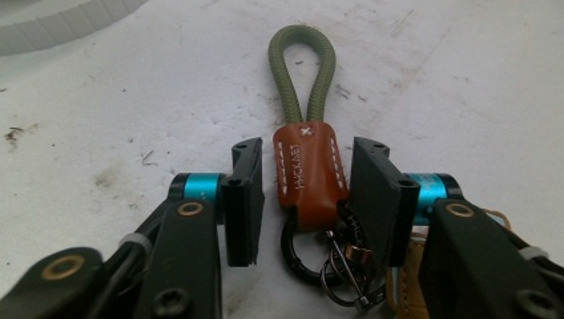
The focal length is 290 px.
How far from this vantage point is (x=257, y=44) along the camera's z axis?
15.1cm

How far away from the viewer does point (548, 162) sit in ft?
0.376

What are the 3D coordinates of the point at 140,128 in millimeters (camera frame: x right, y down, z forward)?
(-62, -14, 125)

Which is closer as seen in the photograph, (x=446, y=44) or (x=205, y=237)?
(x=205, y=237)

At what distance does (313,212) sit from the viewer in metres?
0.096

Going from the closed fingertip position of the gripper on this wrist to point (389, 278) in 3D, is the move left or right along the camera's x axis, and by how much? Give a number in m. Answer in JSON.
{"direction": "right", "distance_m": 0.020}

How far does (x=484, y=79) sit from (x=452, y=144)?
0.045 m

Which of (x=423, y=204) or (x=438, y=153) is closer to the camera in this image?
(x=423, y=204)

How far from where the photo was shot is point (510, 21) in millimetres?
158

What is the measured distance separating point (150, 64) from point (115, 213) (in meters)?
0.078

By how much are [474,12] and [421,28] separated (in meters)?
0.036

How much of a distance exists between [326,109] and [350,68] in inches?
1.14

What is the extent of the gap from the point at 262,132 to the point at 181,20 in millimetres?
90

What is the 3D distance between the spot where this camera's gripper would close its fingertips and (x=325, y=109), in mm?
35

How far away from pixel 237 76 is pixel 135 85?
0.049m

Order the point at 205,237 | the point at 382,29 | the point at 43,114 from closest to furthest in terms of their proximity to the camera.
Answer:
the point at 205,237
the point at 43,114
the point at 382,29

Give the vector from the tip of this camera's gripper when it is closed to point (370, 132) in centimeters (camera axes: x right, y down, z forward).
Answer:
(2.8, -1.9, 0.9)

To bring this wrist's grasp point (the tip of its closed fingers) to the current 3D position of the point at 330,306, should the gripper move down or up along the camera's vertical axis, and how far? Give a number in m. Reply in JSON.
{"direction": "down", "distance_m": 0.039}

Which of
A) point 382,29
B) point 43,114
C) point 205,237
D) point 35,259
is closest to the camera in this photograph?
point 205,237

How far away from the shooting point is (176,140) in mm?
122

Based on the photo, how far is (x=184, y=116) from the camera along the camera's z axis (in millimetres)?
128

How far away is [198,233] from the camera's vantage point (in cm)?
5.9

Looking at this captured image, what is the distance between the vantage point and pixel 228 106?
0.130 metres

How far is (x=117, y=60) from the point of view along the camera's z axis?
146 millimetres

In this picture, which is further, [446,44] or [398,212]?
[446,44]

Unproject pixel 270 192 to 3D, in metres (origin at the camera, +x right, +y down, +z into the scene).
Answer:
(-0.004, 0.012, 0.110)

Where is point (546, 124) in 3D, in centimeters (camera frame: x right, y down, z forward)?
(11.4, -1.5, 12.4)
